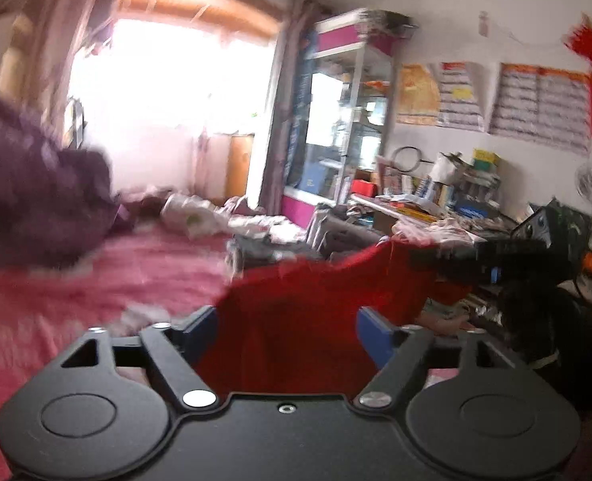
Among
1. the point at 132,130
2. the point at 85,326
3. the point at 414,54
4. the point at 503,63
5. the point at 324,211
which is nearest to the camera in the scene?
the point at 85,326

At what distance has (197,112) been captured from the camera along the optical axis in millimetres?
3254

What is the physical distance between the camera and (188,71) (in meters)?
2.982

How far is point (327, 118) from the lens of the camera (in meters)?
2.224

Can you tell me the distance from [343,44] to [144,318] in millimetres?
2210

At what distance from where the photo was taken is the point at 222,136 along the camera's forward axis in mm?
3545

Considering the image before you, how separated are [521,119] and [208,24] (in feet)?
11.324

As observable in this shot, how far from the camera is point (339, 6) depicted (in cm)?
214.8

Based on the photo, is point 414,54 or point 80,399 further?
point 414,54

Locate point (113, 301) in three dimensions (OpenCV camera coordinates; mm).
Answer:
(-344, 115, 479)

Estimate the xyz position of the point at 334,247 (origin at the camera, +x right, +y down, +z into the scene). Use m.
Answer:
(0.104, 0.019, 0.805)

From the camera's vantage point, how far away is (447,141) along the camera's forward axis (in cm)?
165.0

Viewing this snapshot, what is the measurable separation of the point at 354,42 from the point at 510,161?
1.331m

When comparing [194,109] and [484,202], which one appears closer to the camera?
[484,202]

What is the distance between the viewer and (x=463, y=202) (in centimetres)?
145.1

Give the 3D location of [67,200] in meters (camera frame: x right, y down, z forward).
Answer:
(-0.590, -0.106, 0.602)

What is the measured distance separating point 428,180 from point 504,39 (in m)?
1.131

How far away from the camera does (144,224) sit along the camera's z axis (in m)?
0.941

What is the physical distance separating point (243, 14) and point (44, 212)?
2.666 meters

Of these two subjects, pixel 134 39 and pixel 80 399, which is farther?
pixel 134 39

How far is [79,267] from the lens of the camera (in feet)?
1.886

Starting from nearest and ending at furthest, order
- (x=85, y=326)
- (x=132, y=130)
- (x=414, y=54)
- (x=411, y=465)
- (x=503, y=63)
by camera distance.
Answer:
(x=411, y=465), (x=85, y=326), (x=503, y=63), (x=414, y=54), (x=132, y=130)

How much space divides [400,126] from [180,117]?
8.308 ft
